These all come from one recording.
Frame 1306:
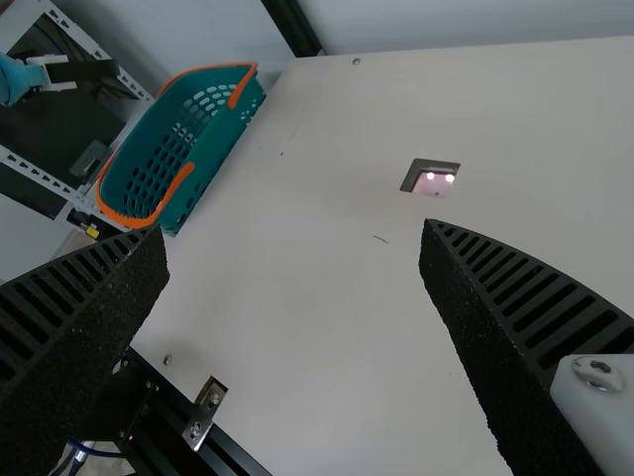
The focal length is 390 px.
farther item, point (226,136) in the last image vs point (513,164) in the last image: point (226,136) in the last image
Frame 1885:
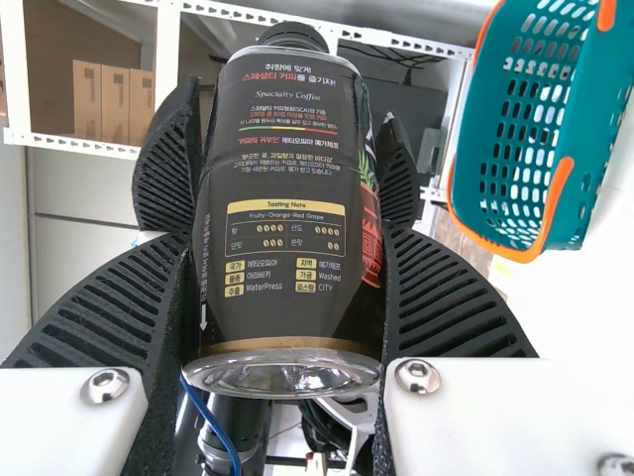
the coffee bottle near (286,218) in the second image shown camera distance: 0.096 m
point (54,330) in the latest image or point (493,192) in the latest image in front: point (54,330) in the latest image
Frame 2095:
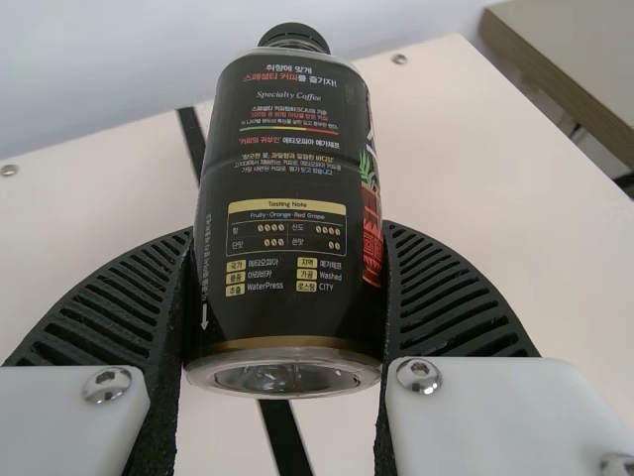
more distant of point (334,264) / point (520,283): point (520,283)
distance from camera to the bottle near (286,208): 0.098 m
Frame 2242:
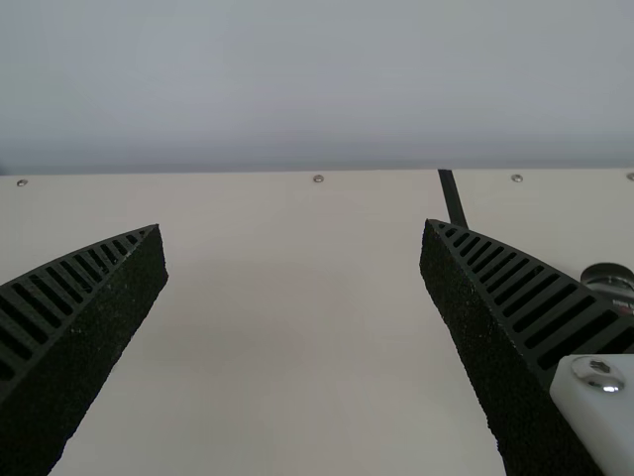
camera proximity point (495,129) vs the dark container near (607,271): the dark container near (607,271)
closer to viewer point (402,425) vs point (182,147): point (402,425)
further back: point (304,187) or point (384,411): point (304,187)
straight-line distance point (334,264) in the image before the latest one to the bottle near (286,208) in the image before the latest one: 0.018 m
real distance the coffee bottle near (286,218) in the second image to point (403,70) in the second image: 1.127 m
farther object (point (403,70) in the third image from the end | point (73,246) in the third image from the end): point (73,246) in the third image from the end
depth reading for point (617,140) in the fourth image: 0.530 m
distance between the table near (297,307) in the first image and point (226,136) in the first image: 0.365 m
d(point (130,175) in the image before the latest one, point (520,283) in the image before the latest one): 0.333 m
